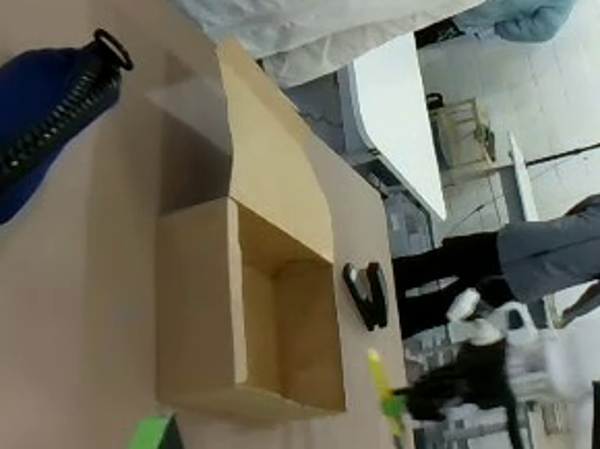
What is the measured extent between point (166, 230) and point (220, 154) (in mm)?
190

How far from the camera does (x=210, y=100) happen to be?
0.883 meters

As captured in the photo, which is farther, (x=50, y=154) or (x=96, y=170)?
(x=96, y=170)

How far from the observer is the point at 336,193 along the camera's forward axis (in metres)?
1.203

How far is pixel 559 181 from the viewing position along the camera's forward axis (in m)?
4.481

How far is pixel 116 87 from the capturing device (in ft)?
1.755

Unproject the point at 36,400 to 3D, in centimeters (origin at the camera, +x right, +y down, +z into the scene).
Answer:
(-19.7, 13.0, 52.7)

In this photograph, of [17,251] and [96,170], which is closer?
[17,251]

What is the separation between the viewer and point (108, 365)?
2.018ft

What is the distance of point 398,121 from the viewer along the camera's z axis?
164.8 cm

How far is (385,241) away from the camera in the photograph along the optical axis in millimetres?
1373

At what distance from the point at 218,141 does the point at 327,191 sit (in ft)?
1.051

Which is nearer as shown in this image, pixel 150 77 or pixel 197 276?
pixel 197 276

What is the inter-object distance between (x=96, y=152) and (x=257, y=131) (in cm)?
19.8

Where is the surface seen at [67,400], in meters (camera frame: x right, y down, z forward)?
(-0.183, 0.137, 0.559)

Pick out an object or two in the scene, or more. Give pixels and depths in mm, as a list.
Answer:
- black stapler (367, 292): 1189 mm

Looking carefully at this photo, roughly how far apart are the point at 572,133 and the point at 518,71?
0.612 m

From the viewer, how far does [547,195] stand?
4495 mm
